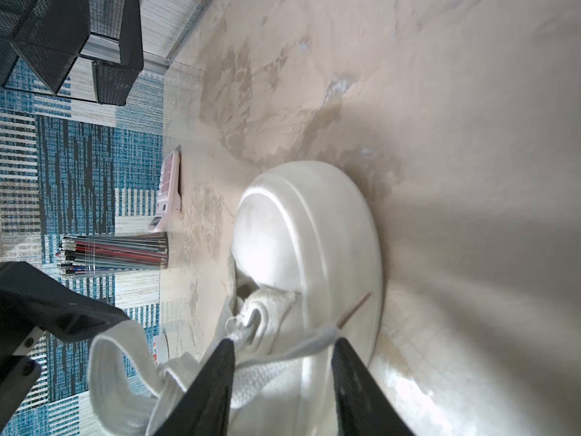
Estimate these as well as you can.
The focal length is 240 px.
How far is the point at (106, 275) from me, looking through this camera, in mm? A rough figure will do.
Maybe 503 millimetres.

What distance is the point at (75, 197) from the camera at, in mm? A rough figure will do.
Maybe 576 millimetres.

Where along the depth axis is the point at (66, 151), counting from the camera, in mm? A rough figure will do.
Roughly 553 millimetres from the viewpoint.

Any idea how far the point at (275, 226) is from the point at (66, 151), in mm? A rough figure will do.
Looks like 696 millimetres.

I need the actual distance from the point at (210, 165) to the point at (106, 275), not the on-screen one. (Unit: mm) A rough figure will do.
Somewhere around 382 millimetres.

How far are the point at (354, 23) and the point at (75, 197) from each other, in mm? A rough figure will do.
It's about 714 millimetres.

How far back from the lens is the point at (275, 226), in mm? A rough figure will do.
Close to 107 millimetres.

What distance separates the point at (451, 263) from the camera, in mm? A rough figure will do.
96 millimetres.

